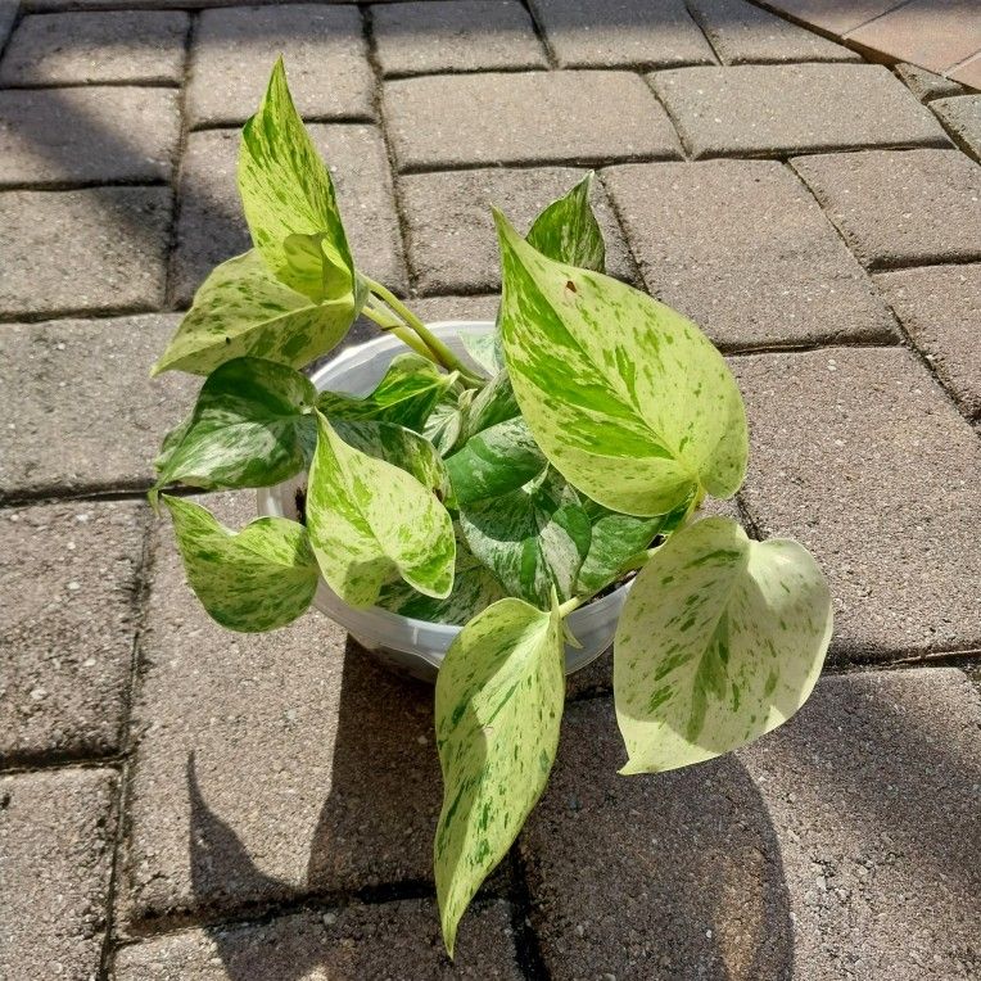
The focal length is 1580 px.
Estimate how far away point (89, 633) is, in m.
0.724
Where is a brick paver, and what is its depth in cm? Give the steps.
Location: (334, 946)
Edges: (118, 958), (511, 939)
Apparent span = √((511 - 118)² + (958 - 939)²) = 393 px
True span ≈ 15.5 cm
Depth = focal length × true span / apparent span = 1580 × 15.5 / 393 = 62.3 cm
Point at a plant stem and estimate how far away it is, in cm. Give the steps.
Location: (425, 334)
Edges: (365, 276), (478, 387)
Apparent span = √((478 - 365)² + (387 - 276)²) = 158 px
True span ≈ 6.2 cm
Depth = focal length × true span / apparent span = 1580 × 6.2 / 158 = 62.0 cm
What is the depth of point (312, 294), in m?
0.556
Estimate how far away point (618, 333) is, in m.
0.471
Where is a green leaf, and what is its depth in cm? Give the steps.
Location: (493, 742)
Edges: (450, 953), (521, 604)
Apparent span = √((521 - 450)² + (953 - 604)²) = 356 px
True span ≈ 11.3 cm
Depth = focal length × true span / apparent span = 1580 × 11.3 / 356 = 50.2 cm
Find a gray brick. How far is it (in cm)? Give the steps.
Location: (269, 760)
Edges: (153, 575), (365, 884)
Apparent span = √((365 - 153)² + (884 - 575)²) = 375 px
True span ≈ 15.9 cm
Depth = focal length × true span / apparent span = 1580 × 15.9 / 375 = 67.0 cm
